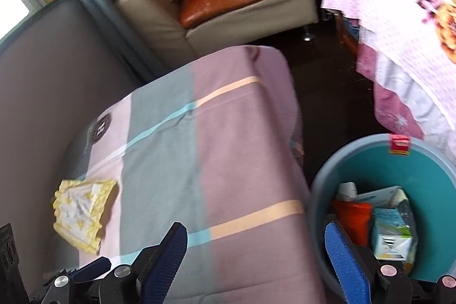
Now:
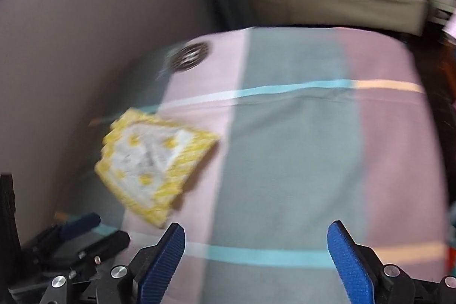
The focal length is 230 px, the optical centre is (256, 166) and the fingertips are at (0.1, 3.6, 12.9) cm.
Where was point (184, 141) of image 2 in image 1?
[97, 191]
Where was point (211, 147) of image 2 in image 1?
[113, 190]
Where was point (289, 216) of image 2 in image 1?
[157, 219]
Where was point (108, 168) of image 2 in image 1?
[61, 225]
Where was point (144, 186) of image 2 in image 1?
[81, 229]
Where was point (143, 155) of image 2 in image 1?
[75, 208]
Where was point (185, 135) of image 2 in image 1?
[96, 187]
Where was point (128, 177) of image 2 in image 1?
[72, 226]
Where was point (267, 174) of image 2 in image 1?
[143, 196]
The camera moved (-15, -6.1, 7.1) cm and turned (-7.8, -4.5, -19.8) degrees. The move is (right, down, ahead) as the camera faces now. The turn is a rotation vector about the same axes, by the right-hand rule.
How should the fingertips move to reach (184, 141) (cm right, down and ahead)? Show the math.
Same point in image 1: (97, 191)
Lens distortion: too large to triangulate
Depth ≈ 26.6 cm
Right of the camera ≈ -8.6 cm
Down from the camera ≈ -3.1 cm
From the fingertips = (right, down, depth) - fingertips = (-8.6, -3.1, 26.6) - (0.1, 3.6, 12.9) = (-8.7, -6.7, 13.7) cm
Between the fingers? no
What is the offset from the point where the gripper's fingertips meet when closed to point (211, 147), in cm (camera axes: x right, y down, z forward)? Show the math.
Same point in image 1: (113, 190)
Lens distortion: too large to triangulate
Depth ≈ 27.9 cm
Right of the camera = (x - centre x) * depth / focal length = (211 - 256) * 27.9 / 230 = -5.5 cm
Down from the camera = (y - centre y) * depth / focal length = (147 - 166) * 27.9 / 230 = -2.3 cm
From the fingertips = (right, down, depth) - fingertips = (-5.5, -2.3, 27.9) - (0.1, 3.6, 12.9) = (-5.6, -5.9, 15.0) cm
Between the fingers? no
